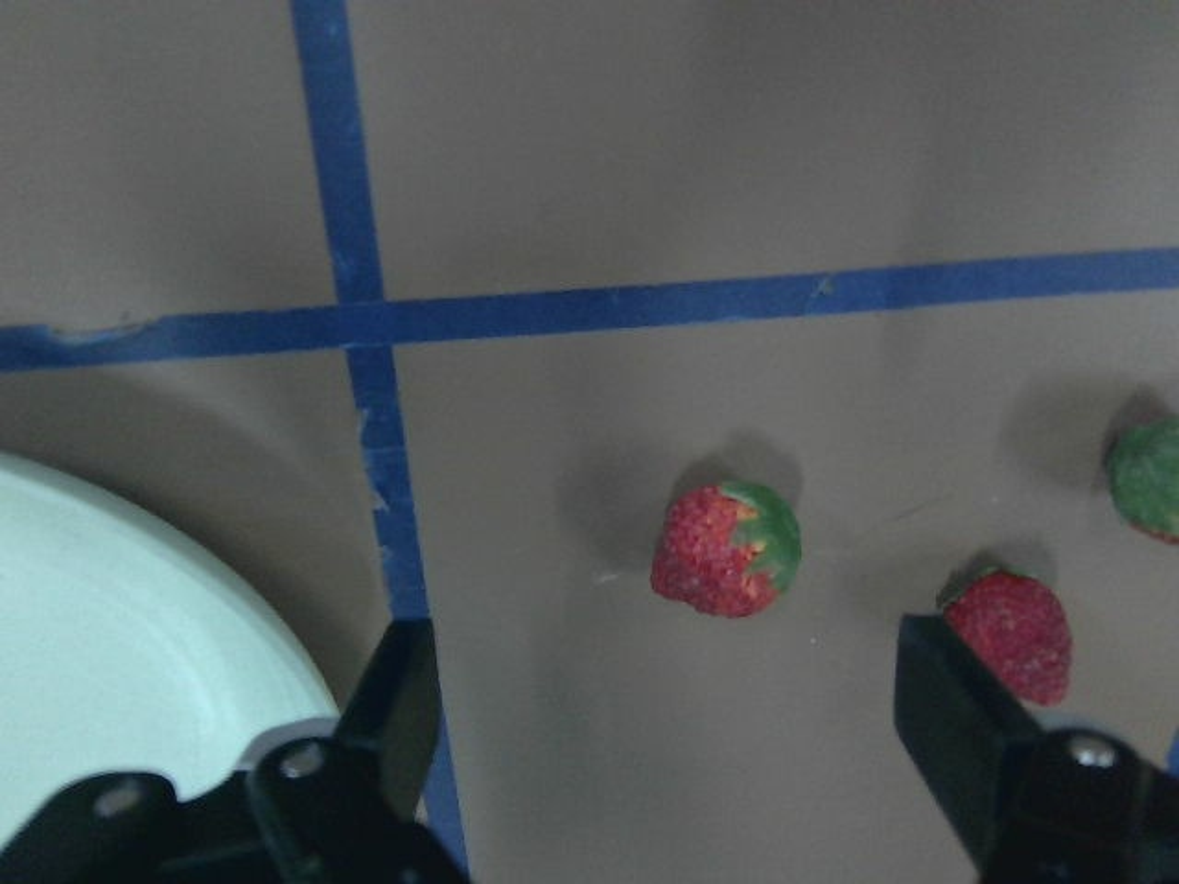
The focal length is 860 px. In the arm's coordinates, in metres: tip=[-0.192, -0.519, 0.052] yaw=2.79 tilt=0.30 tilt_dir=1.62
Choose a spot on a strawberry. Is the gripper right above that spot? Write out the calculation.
Strawberry: at (730, 544)
Where the gripper would land: (627, 495)
Offset right in the image: about 0.019 m
Offset up in the image: about 0.000 m
Image right, in the arm's axes = (cos(yaw), sin(yaw)) = (cos(2.79), sin(2.79)) = (-0.939, 0.344)
Image up, in the arm's axes = (-sin(yaw), cos(yaw)) = (-0.344, -0.939)
Move = offset right * image right + offset up * image up = 0.019 * (-0.939, 0.344) + 0.000 * (-0.344, -0.939) = (-0.018, 0.007) m
Target = tip + move = (-0.192, -0.519) + (-0.018, 0.007) = (-0.210, -0.512) m
Distance to move = sqrt((-0.018)^2 + 0.007^2) = 0.019 m
Lined up (within 0.02 m)? 0.019 < 0.02, so yes
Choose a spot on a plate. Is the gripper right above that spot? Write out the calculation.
Plate: at (144, 662)
Where the gripper would land: (627, 495)
Offset right in the image: about -0.118 m
Offset up in the image: about -0.033 m
Image right, in the arm's axes = (cos(yaw), sin(yaw)) = (cos(2.79), sin(2.79)) = (-0.939, 0.344)
Image up, in the arm's axes = (-sin(yaw), cos(yaw)) = (-0.344, -0.939)
Move = offset right * image right + offset up * image up = -0.118 * (-0.939, 0.344) + (-0.033) * (-0.344, -0.939) = (0.122, -0.010) m
Target = tip + move = (-0.192, -0.519) + (0.122, -0.010) = (-0.070, -0.529) m
Distance to move = sqrt(0.122^2 + (-0.010)^2) = 0.122 m
Lined up (within 0.02 m)? 0.122 >= 0.02, so no
